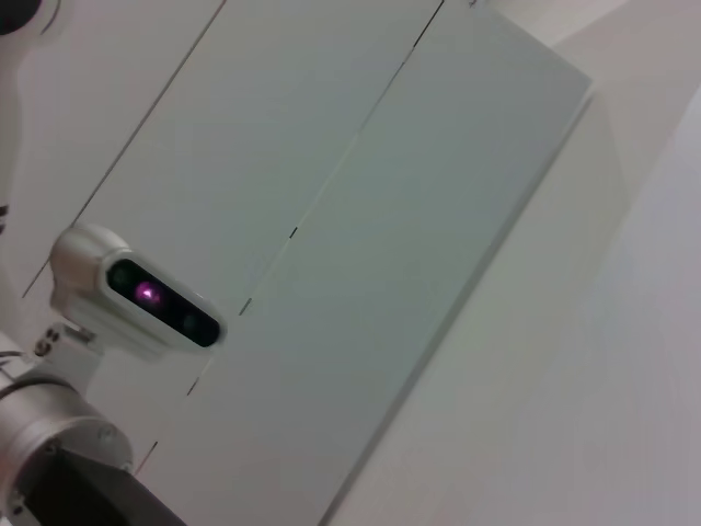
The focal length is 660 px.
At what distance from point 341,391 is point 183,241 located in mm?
361

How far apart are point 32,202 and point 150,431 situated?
404 mm

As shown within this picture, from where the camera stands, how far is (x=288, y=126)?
43.28 inches

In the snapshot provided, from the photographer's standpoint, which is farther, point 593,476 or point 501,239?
point 501,239

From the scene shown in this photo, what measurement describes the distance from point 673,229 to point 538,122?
441 millimetres

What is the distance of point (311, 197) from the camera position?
1.107 metres

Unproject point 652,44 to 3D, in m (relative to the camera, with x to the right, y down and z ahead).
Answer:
(0.487, -0.365, 1.107)

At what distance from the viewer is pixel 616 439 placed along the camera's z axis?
68.6 cm

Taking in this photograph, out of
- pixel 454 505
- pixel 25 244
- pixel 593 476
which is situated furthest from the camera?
pixel 25 244

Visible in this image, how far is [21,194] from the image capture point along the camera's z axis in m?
1.040

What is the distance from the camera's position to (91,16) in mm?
1048

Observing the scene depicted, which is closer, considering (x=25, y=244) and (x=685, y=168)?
(x=685, y=168)

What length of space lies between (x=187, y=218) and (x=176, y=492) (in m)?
0.440

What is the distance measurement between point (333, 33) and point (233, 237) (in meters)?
0.379

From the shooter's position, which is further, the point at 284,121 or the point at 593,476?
the point at 284,121

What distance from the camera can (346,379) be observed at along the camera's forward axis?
1.122 metres

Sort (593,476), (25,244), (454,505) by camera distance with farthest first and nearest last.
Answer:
(25,244), (454,505), (593,476)

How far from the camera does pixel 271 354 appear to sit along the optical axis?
1097 mm

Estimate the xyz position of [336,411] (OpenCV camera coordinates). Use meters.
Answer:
(-0.035, 0.247, 1.121)

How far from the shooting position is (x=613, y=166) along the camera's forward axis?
98.8 centimetres

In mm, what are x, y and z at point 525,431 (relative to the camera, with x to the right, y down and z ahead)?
(205, 203, 815)

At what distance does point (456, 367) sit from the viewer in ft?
3.421

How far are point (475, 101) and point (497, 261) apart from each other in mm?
282
